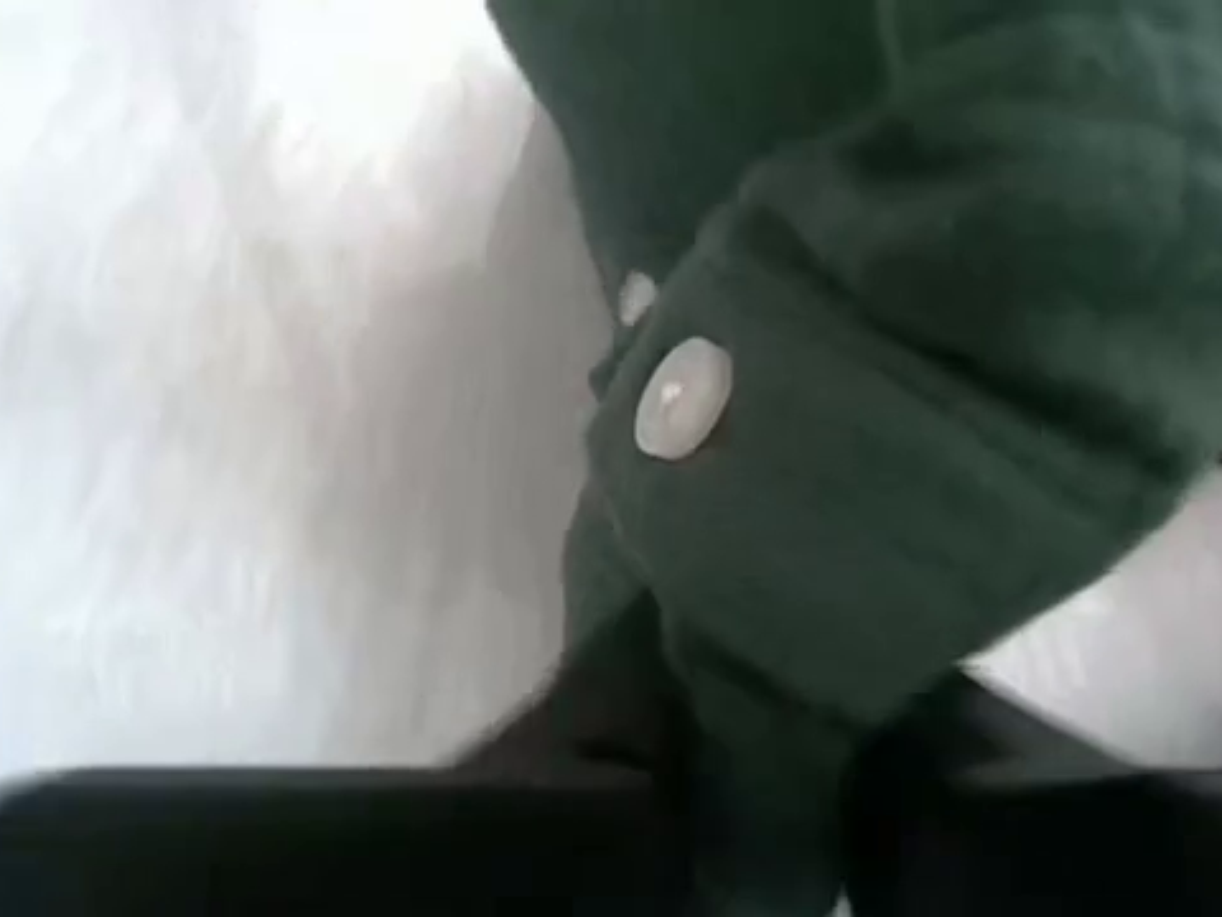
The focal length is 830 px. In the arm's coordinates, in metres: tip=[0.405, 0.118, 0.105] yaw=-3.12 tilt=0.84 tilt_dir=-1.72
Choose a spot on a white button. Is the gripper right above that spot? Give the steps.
White button: at (683, 403)
Going straight down, the gripper lands at: (735, 603)
Gap right in the picture: about -0.014 m
Gap up in the picture: about 0.010 m
Picture right, in the arm's axes = (cos(yaw), sin(yaw)) = (cos(-3.12), sin(-3.12)) = (-1.000, -0.022)
Picture up, in the arm's axes = (-sin(yaw), cos(yaw)) = (0.022, -1.000)
Move = gap right * picture right + gap up * picture up = -0.014 * (-1.000, -0.022) + 0.010 * (0.022, -1.000) = (0.014, -0.010) m
Target = tip + move = (0.405, 0.118) + (0.014, -0.010) = (0.419, 0.108) m
Distance to move = sqrt(0.014^2 + (-0.010)^2) = 0.017 m
Lined up (within 0.02 m)? 0.017 < 0.02, so yes
